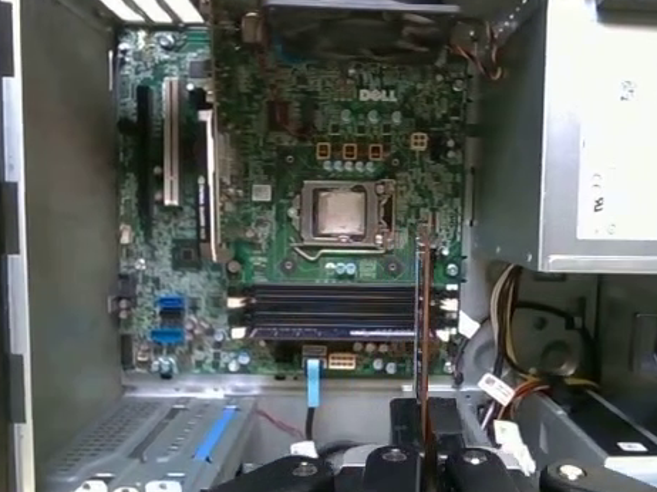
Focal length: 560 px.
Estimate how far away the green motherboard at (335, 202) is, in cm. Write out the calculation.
Physical span ≈ 24.3 cm
Opposite edges: (119, 198), (460, 205)
Apparent span = √((460 - 119)² + (205 - 198)²) = 341 px
Distance = focal length · physical span / apparent span = 560 · 24.3 / 341 = 39.9 cm
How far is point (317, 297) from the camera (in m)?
0.40
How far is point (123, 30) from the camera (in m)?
0.39
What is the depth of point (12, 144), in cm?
24.2
